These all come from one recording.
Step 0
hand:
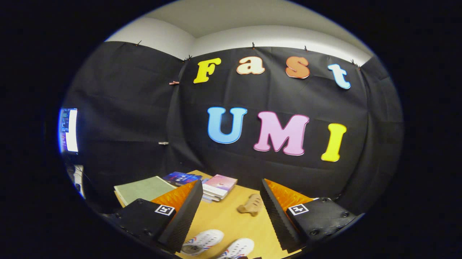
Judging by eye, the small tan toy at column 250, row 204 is 491 mm from the camera.
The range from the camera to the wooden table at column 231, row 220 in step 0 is 419 mm.
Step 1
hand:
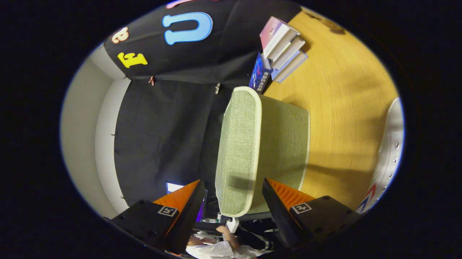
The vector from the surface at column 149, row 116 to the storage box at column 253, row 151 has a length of 1125 mm.
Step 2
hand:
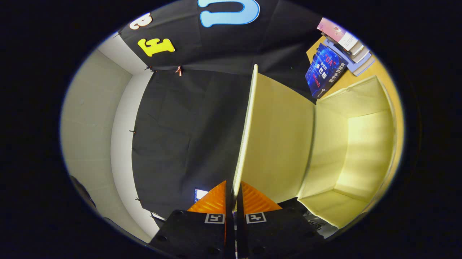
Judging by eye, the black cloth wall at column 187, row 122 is 860 mm from the camera.
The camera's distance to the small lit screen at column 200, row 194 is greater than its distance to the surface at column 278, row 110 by 589 mm.
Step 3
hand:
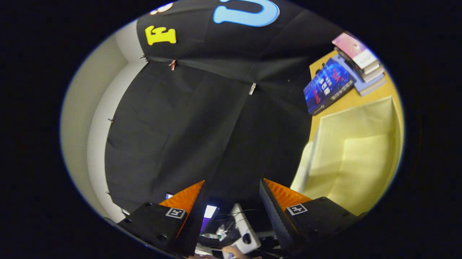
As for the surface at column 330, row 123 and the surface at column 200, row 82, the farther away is the surface at column 200, row 82.
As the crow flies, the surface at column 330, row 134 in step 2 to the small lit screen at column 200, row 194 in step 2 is 912 mm.
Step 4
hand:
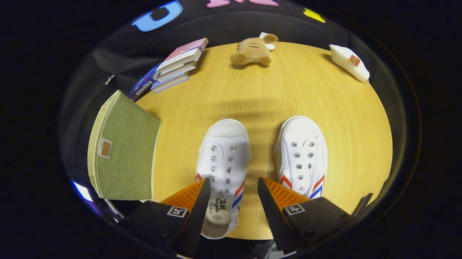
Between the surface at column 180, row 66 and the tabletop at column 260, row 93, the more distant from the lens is the surface at column 180, row 66.
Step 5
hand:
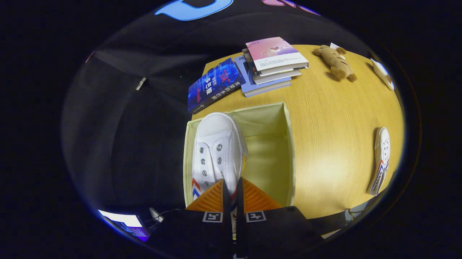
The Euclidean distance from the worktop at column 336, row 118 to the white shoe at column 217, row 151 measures 335 mm.
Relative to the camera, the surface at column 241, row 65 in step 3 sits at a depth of 695 mm.
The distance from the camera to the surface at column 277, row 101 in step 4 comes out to 237 mm.
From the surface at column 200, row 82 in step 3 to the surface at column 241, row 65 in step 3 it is 334 mm.
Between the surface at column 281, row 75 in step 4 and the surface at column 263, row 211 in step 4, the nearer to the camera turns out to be the surface at column 263, row 211 in step 4.
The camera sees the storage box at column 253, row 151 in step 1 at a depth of 163 mm.
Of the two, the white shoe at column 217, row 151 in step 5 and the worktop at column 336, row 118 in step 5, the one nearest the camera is the white shoe.
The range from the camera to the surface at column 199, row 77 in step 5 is 749 mm.
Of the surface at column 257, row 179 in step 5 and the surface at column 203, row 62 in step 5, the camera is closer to the surface at column 257, row 179 in step 5.
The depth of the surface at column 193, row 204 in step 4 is 81 mm.
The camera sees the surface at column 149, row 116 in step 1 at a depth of 889 mm.
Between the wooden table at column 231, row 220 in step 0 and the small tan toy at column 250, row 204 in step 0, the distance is 133 mm.
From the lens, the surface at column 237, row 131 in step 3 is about 780 mm away.
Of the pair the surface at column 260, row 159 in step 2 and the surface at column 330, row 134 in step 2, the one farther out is the surface at column 330, row 134 in step 2.
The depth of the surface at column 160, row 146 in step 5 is 672 mm.
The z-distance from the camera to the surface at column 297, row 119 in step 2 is 205 mm.
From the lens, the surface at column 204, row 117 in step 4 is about 272 mm away.
